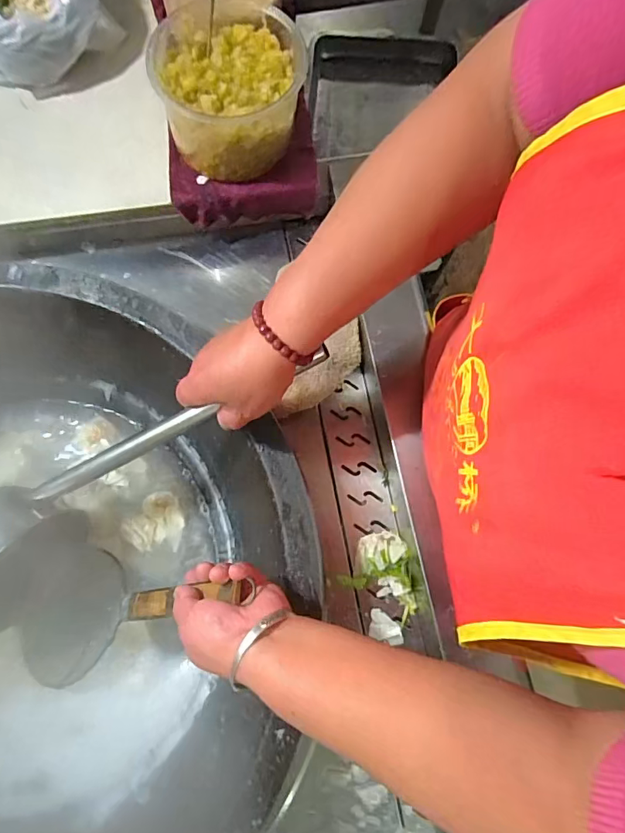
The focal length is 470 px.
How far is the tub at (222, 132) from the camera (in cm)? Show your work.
Edge pixels: (225, 4), (225, 183)
True span ≈ 19.0 cm
Apparent span = 183 - 4 = 179 px
Depth = focal length · true span / apparent span = 470 · 19.0 / 179 = 49.9 cm
